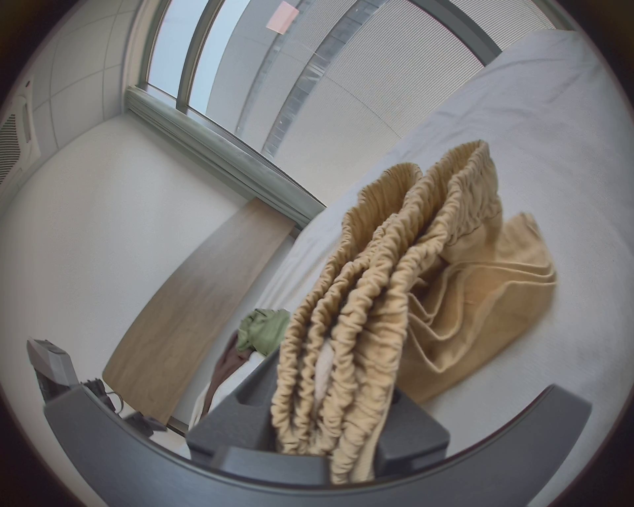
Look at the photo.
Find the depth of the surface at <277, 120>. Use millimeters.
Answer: about 940 millimeters
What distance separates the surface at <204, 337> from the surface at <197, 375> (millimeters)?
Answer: about 196 millimeters
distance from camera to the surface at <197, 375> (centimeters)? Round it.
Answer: about 61 centimeters
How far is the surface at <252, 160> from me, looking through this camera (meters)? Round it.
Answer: about 1.04 meters
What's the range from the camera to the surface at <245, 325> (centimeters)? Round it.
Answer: about 39 centimeters
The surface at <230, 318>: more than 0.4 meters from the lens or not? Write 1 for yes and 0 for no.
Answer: 1
